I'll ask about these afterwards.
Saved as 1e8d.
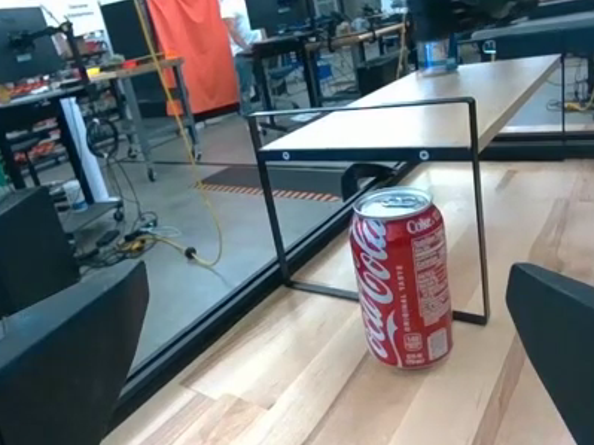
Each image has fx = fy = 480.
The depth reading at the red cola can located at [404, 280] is 31.7 centimeters.
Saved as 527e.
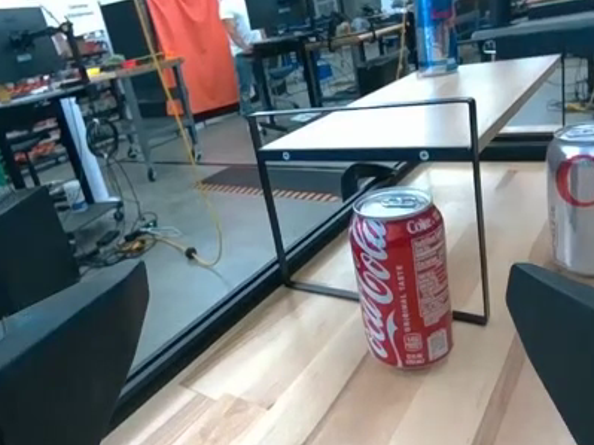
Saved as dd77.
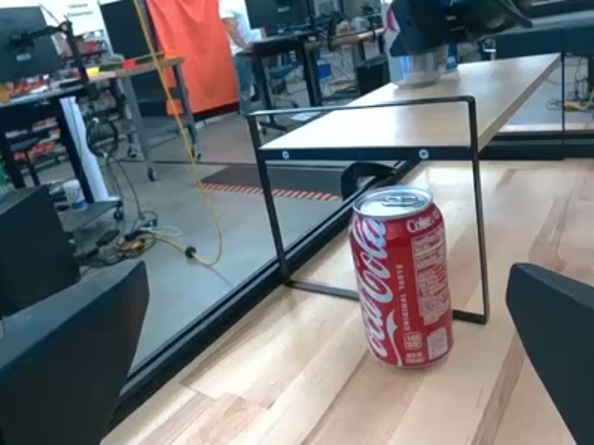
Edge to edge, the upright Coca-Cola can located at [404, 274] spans 6.1 centimeters.
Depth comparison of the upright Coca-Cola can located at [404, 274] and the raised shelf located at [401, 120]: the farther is the raised shelf.
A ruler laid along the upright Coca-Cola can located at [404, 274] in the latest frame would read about 12.9 centimeters.
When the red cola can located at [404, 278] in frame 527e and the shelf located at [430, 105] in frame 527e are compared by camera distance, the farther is the shelf.
